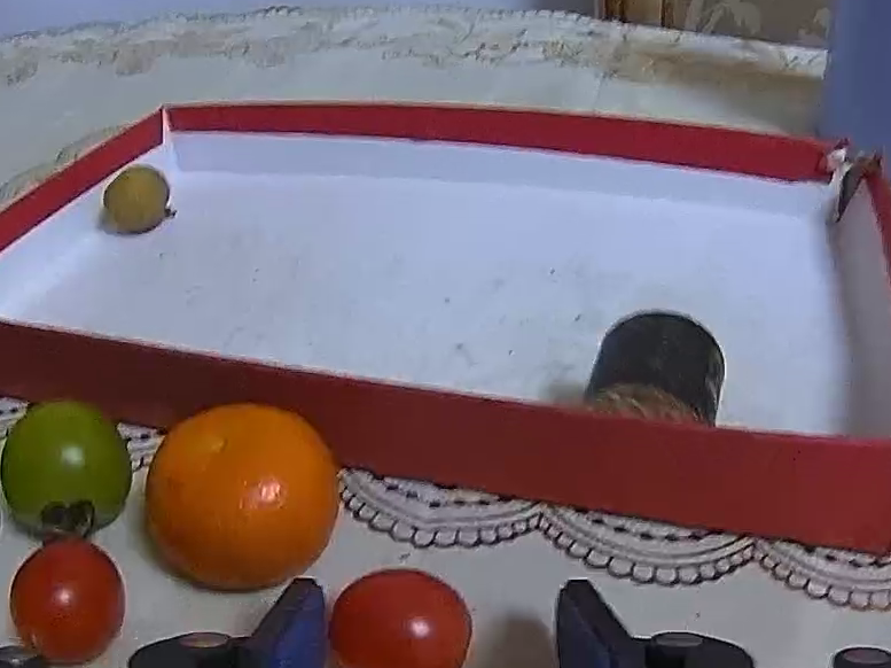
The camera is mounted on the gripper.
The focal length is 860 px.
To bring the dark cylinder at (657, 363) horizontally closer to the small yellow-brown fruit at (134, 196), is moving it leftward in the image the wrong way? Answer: No.
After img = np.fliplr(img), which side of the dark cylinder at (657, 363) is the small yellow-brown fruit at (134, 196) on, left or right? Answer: Right.
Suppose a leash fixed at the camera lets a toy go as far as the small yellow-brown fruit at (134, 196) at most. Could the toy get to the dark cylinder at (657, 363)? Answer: Yes.
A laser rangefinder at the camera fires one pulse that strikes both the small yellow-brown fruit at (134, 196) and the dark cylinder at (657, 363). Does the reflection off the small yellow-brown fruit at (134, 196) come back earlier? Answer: No.
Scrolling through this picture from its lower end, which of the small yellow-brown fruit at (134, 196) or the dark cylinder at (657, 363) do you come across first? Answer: The dark cylinder.
